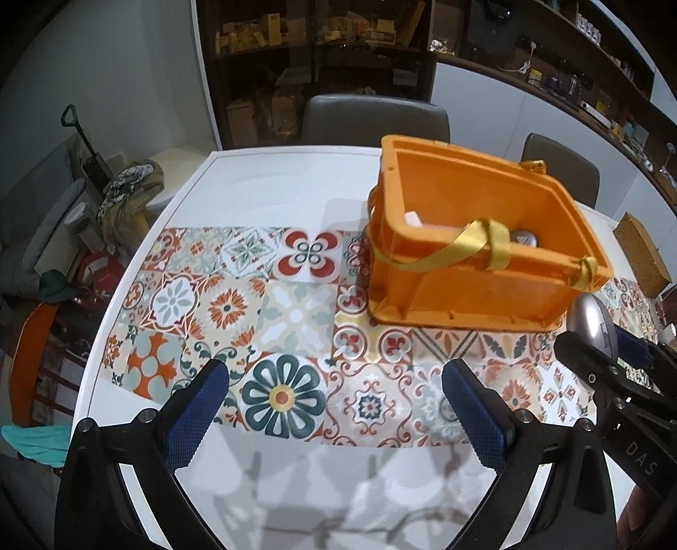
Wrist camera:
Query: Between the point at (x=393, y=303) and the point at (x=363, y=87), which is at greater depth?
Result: The point at (x=363, y=87)
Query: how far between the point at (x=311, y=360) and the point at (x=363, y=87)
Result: 115.9 cm
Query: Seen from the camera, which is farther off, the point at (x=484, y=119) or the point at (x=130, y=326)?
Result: The point at (x=484, y=119)
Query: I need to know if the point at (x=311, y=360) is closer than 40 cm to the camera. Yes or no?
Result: Yes
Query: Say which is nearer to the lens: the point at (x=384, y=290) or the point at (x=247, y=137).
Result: The point at (x=384, y=290)
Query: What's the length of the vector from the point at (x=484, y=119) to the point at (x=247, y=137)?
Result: 102.6 cm
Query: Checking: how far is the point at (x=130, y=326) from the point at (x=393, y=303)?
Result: 37.3 cm
